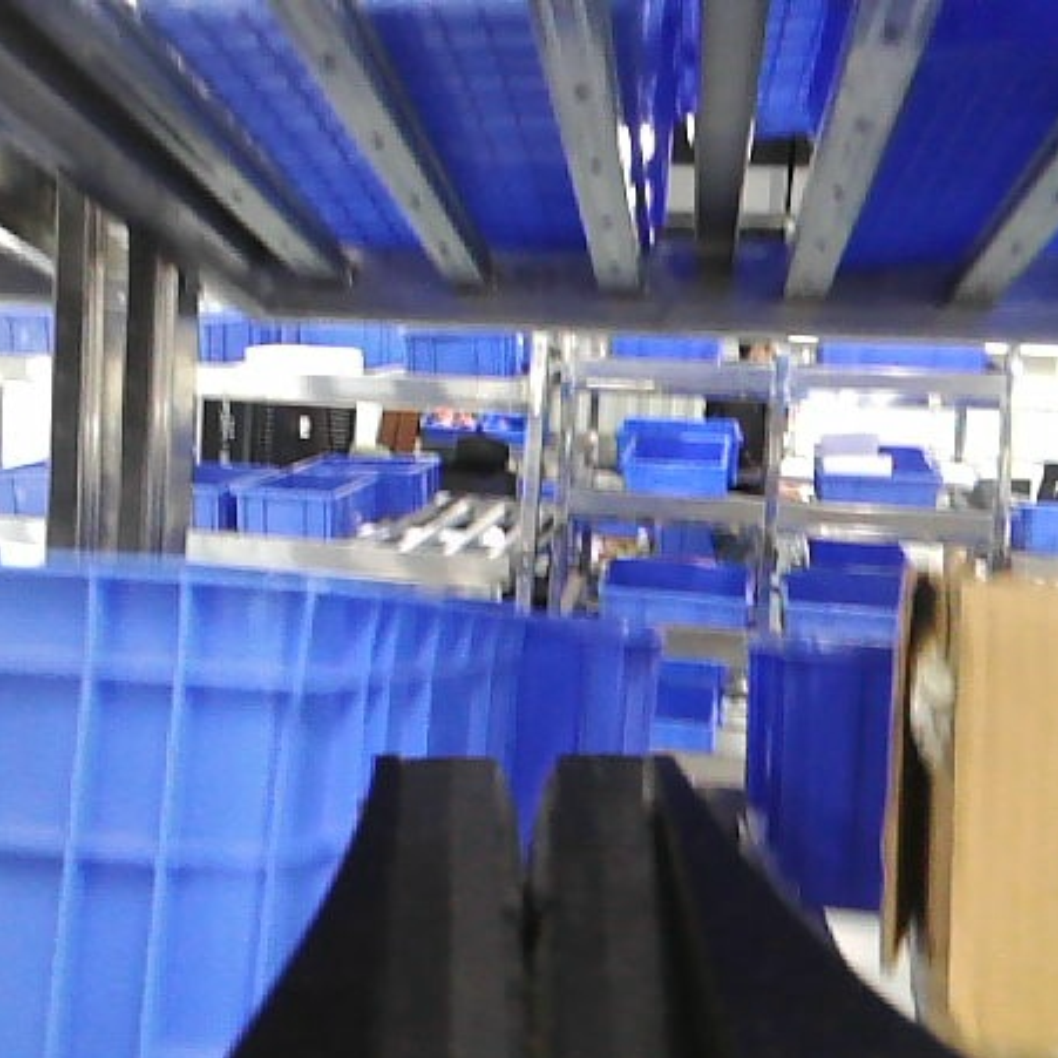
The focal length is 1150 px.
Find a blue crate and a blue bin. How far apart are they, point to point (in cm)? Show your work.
Blue crate: at (71, 784), depth ~ 31.3 cm
Blue bin: at (817, 697), depth ~ 72.2 cm
Difference in the image plane ~ 30.9 cm
Depth difference = 72.2 - 31.3 = 40.9 cm
Total distance = sqrt(difference in the image plane**2 + depth difference**2) = sqrt(30.9**2 + 40.9**2) = 51.3 cm
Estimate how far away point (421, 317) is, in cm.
114.0
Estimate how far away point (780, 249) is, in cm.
107.8
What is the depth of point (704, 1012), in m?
0.078
